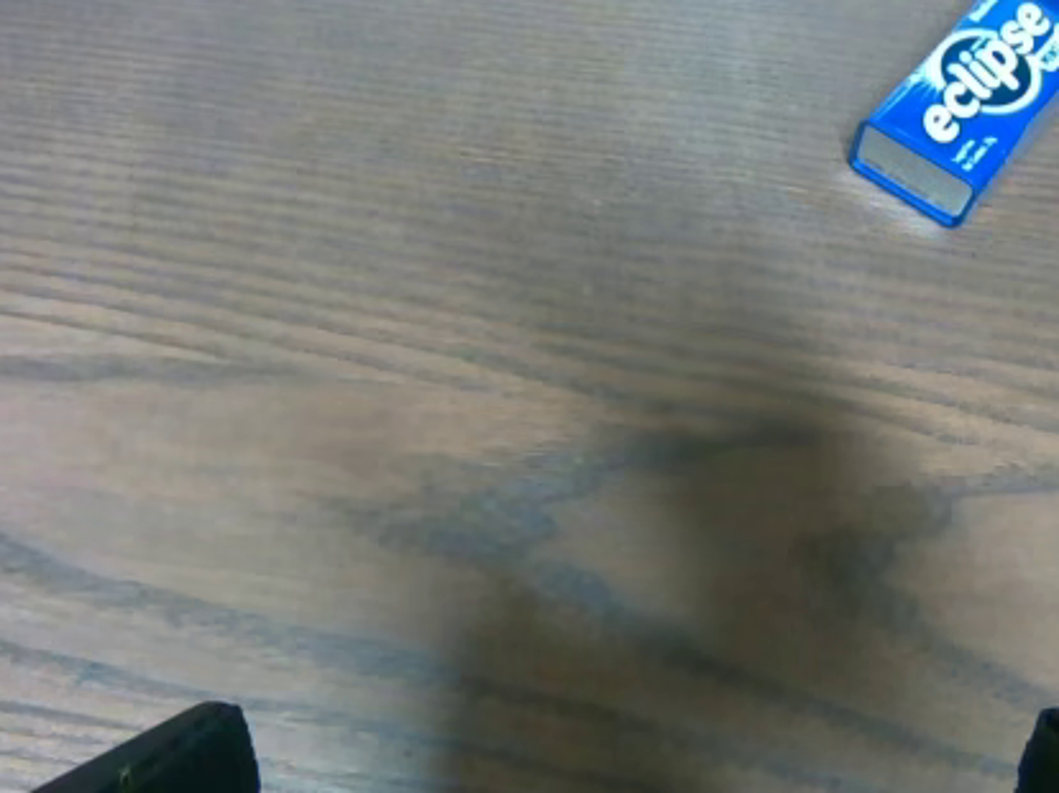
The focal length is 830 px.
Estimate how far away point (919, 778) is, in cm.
18.7
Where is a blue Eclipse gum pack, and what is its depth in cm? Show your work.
Location: (980, 108)
Opposite edges: (928, 55), (1027, 133)
Size in pixels = sqrt((1027 - 928)**2 + (133 - 55)**2) = 126 px
Physical size ~ 3.6 cm
Depth = focal length * physical size / size in pixels = 830 * 3.6 / 126 = 23.7 cm
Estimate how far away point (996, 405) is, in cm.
22.0
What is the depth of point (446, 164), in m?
0.250
